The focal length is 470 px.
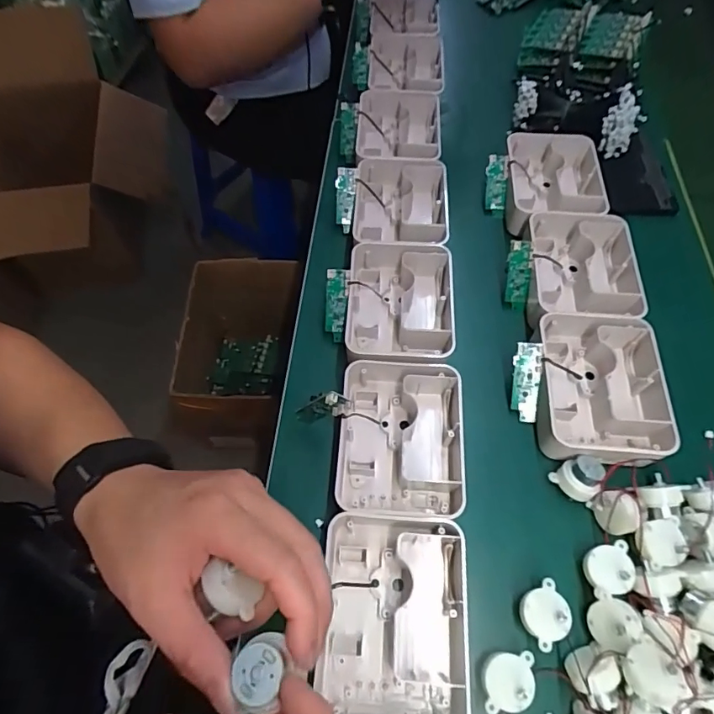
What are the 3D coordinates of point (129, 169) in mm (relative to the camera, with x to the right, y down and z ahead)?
(-629, -518, 1292)

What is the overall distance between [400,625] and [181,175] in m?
1.28

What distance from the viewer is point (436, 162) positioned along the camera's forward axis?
524mm

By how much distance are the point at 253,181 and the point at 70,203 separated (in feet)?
1.43

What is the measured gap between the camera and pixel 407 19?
745mm

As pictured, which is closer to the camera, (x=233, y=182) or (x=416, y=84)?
(x=416, y=84)

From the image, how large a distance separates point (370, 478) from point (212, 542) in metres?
0.19

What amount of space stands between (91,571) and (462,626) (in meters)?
0.24

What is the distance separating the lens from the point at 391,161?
0.53 meters

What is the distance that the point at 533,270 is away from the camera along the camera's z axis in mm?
470

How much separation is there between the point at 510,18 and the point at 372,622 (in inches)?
34.66

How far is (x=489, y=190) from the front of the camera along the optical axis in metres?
0.54

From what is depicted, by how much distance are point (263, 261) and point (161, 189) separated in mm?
514

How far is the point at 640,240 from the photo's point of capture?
509 mm

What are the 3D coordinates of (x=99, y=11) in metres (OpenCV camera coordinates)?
(-0.803, -1.078, 1.454)

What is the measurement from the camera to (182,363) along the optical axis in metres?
1.13

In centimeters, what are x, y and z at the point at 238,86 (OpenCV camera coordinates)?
(-21.2, -48.4, 83.5)

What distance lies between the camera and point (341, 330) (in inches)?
18.09

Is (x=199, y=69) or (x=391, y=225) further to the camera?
(x=199, y=69)

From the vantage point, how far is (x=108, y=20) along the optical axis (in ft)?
4.72

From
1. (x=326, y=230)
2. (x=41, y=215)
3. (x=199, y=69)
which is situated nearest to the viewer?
(x=326, y=230)

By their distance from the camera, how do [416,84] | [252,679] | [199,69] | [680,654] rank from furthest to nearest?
[199,69], [416,84], [680,654], [252,679]
